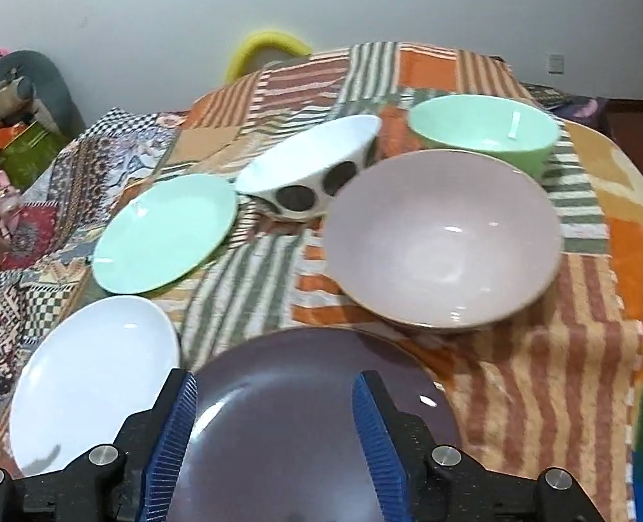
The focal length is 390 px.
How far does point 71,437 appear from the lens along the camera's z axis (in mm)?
250

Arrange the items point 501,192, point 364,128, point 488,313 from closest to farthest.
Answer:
point 488,313 → point 501,192 → point 364,128

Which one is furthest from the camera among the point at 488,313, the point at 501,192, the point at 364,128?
the point at 364,128

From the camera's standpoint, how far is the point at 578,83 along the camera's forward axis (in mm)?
1437

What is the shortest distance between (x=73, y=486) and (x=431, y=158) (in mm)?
290

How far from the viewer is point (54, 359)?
0.310m

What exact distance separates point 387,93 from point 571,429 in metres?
0.581

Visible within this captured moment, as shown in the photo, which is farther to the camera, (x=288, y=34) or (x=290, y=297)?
(x=288, y=34)

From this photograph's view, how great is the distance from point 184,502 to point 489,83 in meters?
0.732

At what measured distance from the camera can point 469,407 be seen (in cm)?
19.9

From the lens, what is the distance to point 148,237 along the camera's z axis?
16.58 inches

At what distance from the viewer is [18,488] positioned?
0.055 metres

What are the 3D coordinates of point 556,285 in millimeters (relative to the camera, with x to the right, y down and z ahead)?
(163, 14, 236)

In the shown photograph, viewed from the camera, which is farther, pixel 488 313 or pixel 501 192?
pixel 501 192

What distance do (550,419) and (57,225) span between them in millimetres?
1037

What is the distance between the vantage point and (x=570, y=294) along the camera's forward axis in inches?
9.02

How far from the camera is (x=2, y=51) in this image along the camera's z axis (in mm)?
1178

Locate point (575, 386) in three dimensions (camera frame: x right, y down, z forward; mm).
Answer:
(156, 71, 193)

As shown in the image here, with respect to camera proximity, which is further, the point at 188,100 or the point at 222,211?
the point at 188,100

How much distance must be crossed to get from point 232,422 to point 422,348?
0.406 ft

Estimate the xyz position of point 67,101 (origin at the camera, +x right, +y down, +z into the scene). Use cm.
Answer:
(-106.1, -71.5, 133.7)

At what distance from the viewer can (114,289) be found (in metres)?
0.356

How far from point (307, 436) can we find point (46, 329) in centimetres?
59.9
